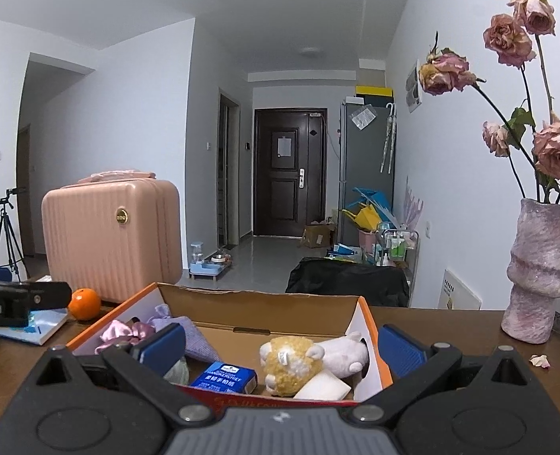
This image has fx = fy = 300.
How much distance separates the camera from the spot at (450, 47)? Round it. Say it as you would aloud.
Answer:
one hundred thirteen centimetres
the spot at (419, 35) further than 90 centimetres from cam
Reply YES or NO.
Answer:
YES
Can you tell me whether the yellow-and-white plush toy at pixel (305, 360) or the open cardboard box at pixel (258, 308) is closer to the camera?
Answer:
the yellow-and-white plush toy
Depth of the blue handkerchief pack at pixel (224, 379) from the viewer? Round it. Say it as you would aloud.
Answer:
twenty-eight centimetres
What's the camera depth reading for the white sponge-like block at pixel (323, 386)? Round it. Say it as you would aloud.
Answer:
twenty-two centimetres
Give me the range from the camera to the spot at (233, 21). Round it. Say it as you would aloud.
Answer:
two hundred fifty-five centimetres
